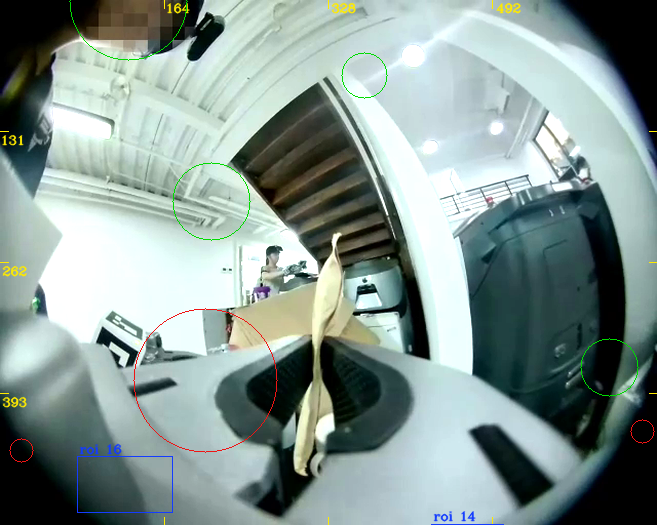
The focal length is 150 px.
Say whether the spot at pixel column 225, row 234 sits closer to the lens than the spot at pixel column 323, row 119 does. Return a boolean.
false
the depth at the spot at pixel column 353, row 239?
It's about 2.18 metres away.
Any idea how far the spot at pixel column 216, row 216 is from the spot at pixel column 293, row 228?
Just about 1.25 metres.
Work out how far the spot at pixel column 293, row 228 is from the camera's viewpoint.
2.14 metres or so.
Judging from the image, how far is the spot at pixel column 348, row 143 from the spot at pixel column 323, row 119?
That's roughly 0.33 metres.
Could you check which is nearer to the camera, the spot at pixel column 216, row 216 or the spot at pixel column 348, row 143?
The spot at pixel column 348, row 143, I think.
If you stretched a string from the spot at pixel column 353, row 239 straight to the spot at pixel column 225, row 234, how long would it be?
~2.25 metres
